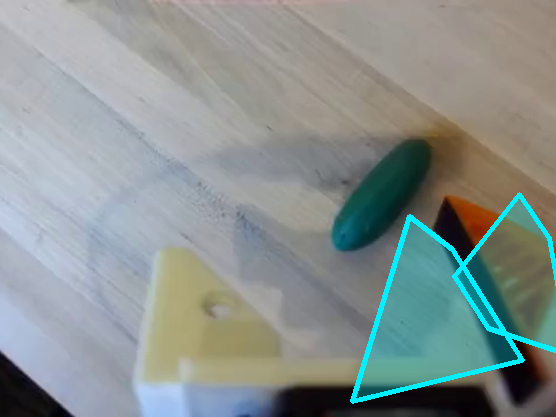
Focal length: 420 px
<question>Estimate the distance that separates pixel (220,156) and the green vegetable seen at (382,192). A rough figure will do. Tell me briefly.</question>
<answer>Best guess: 0.13 m.</answer>
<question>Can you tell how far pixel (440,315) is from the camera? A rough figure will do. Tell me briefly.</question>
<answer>Pixel (440,315) sits about 0.30 m away.</answer>
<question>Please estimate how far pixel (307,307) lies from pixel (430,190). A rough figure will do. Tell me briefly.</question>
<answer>Just about 0.12 m.</answer>
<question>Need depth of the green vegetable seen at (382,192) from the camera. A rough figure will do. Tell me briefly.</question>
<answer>Around 0.28 m.</answer>
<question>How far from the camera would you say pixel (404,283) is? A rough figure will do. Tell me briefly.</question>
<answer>Close to 0.31 m.</answer>
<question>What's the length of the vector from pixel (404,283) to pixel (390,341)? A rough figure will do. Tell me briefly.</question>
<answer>~0.04 m</answer>
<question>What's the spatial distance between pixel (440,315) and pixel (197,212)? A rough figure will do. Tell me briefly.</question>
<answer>Estimated: 0.19 m.</answer>
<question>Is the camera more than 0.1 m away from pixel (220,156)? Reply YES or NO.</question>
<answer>YES.</answer>
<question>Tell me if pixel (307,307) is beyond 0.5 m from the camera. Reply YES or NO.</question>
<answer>NO.</answer>
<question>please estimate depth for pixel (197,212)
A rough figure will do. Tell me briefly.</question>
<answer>Roughly 0.33 m.</answer>
